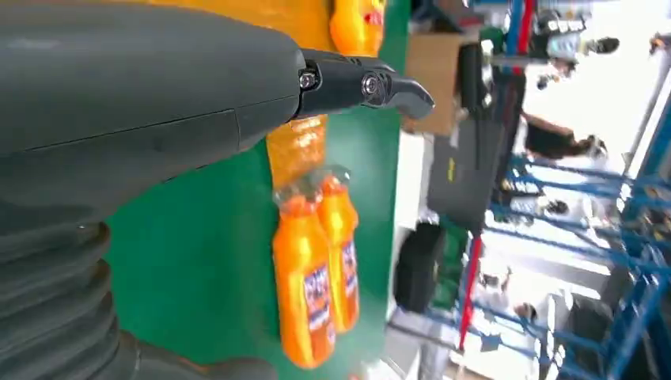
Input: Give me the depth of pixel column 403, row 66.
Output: 27.5 in
